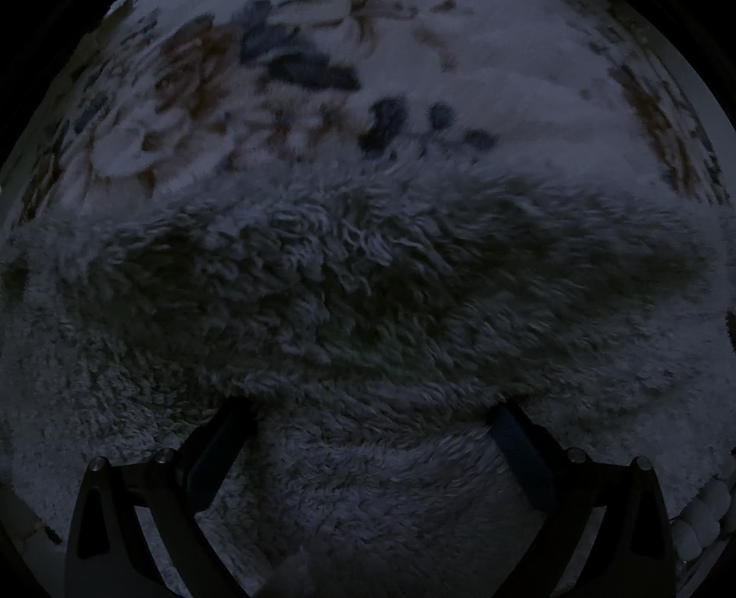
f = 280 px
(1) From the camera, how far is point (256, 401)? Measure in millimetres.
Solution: 97
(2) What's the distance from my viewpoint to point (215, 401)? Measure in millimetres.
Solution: 95
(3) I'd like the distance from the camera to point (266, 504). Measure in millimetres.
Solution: 94
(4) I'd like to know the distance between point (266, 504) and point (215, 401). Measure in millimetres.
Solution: 51
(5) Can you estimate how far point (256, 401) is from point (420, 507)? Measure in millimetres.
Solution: 82
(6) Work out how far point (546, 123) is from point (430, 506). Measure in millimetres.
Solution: 198
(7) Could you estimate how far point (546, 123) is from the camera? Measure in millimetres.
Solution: 103
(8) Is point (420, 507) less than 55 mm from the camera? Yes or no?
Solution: No
